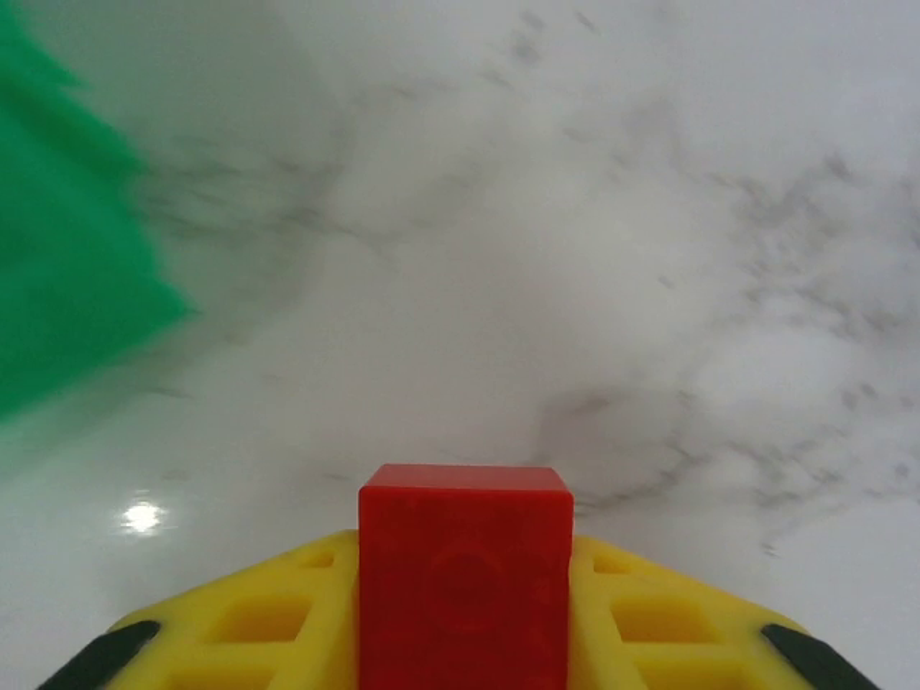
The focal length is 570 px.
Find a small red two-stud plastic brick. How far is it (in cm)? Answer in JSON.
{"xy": [465, 546], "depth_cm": 7.8}
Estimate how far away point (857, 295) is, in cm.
14.9
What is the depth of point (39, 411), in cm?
15.6
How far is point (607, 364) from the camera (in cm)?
15.0
